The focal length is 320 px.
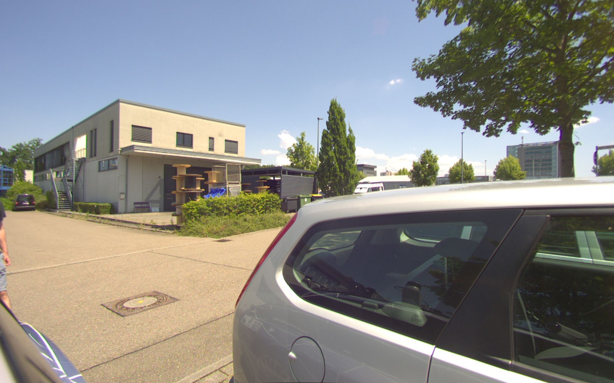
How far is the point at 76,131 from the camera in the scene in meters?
35.9

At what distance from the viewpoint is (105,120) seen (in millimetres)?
28720

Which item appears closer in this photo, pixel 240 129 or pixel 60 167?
pixel 240 129

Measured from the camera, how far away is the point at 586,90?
6.96m

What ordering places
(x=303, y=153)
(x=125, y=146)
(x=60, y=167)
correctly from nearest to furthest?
(x=125, y=146)
(x=303, y=153)
(x=60, y=167)

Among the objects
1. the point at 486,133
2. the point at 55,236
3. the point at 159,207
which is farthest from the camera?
the point at 159,207

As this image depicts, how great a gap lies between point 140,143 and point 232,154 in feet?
30.3

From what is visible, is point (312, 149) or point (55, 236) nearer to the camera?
point (55, 236)

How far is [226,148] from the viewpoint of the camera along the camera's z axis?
33.4 metres

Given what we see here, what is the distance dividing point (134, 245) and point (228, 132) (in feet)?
82.1

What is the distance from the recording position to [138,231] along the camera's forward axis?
14532mm

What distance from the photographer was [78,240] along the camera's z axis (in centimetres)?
1146

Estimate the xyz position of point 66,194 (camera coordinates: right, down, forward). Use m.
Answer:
(-24.52, 0.41, 33.25)

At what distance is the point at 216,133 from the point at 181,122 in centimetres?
369

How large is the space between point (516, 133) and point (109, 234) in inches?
614

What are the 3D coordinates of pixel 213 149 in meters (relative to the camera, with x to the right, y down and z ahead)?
(-8.93, -4.01, 32.23)

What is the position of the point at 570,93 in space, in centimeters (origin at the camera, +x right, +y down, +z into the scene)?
(617, -218, 734)

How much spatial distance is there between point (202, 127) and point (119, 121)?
24.4ft

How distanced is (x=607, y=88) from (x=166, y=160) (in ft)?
94.8

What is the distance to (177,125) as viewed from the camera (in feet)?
96.6

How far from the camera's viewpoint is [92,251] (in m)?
8.79

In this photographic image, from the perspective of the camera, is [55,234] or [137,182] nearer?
[55,234]

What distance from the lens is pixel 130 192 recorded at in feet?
87.1
